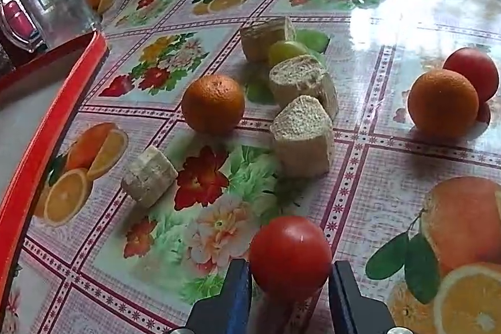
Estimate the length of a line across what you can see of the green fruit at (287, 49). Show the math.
Actual span ~ 2.4 cm
Edge pixels: (268, 57), (303, 44)
Span in the image = sqrt((303 - 268)**2 + (57 - 44)**2) = 37 px
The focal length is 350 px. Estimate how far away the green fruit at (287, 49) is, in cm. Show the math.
Distance from the camera = focal length * actual span / span in the image = 350 * 2.4 / 37 = 22.7 cm
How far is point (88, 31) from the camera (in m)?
0.38
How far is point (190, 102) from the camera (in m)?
0.19
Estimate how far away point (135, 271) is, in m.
0.16
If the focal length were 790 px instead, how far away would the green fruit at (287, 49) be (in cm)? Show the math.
Distance from the camera = focal length * actual span / span in the image = 790 * 2.4 / 37 = 51.2 cm
